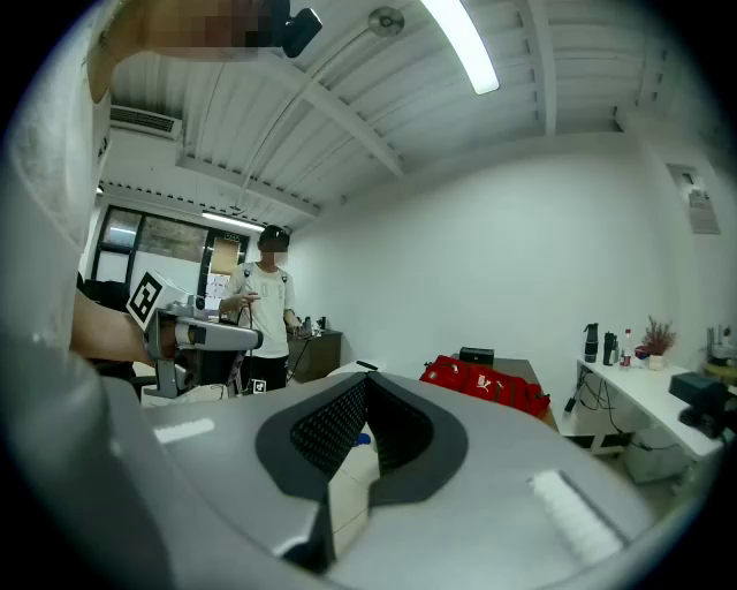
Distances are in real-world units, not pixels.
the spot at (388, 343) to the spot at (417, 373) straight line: 0.4 m
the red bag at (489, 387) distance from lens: 0.5 m
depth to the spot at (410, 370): 1.6 m
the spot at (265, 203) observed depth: 2.8 m
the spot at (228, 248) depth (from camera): 3.3 m
